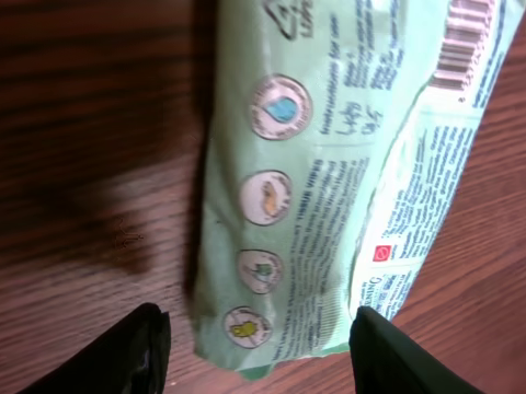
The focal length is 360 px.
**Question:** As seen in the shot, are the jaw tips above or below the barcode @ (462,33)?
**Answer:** Below.

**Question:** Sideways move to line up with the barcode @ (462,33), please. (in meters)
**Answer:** 0.047 meters to the right.

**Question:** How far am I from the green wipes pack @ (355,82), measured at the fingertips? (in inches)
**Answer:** 2.6 inches.

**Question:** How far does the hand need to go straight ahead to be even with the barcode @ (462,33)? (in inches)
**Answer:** 0.6 inches.

